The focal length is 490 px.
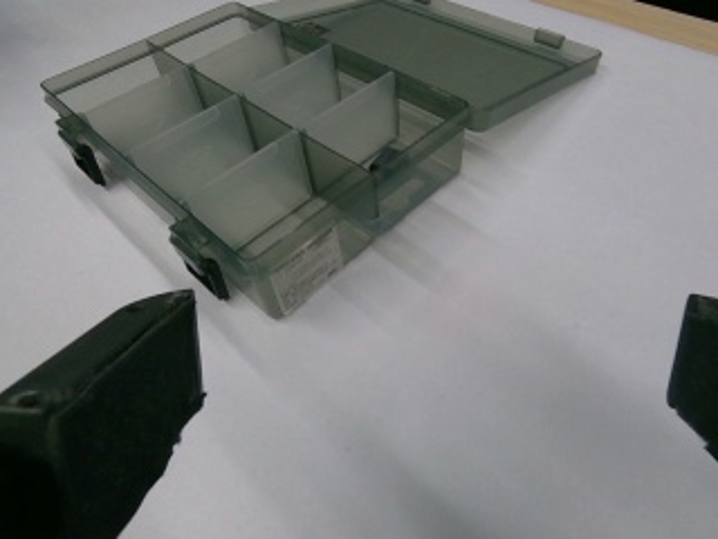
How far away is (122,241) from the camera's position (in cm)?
25.1

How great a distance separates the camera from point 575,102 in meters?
0.287

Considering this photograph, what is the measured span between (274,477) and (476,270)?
11.8 cm

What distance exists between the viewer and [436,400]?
17.9 centimetres

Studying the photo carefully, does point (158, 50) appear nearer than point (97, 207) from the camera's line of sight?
No

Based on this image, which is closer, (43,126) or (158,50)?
(158,50)

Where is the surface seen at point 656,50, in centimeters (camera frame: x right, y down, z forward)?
(19.9, -14.6, 31.3)

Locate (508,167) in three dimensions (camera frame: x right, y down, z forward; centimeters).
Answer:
(8.0, -5.5, 25.7)

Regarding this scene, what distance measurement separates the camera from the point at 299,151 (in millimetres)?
230

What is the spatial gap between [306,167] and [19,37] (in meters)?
0.351

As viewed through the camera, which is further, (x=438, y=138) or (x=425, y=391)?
(x=438, y=138)

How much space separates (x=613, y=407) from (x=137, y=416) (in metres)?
0.160

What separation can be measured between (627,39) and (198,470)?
0.367 metres

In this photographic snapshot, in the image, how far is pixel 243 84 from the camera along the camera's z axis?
11.86 inches

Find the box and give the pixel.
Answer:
[256,147]

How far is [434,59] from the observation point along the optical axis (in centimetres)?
32.7

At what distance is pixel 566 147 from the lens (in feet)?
0.860

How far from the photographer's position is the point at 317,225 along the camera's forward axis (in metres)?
0.187
